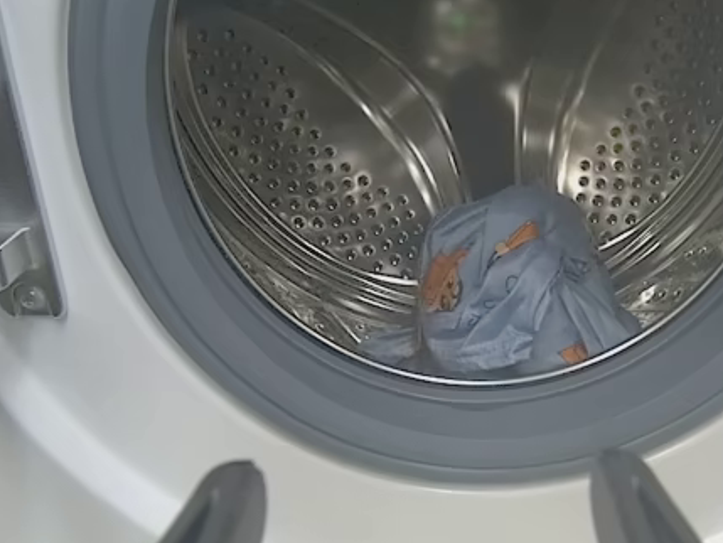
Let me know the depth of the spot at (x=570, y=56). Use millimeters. 606
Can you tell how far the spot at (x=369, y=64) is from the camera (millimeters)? 612
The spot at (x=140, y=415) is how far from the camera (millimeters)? 386
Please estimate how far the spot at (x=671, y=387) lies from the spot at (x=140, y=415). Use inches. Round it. 10
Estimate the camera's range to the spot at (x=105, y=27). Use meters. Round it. 0.31
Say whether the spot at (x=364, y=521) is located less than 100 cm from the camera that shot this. yes
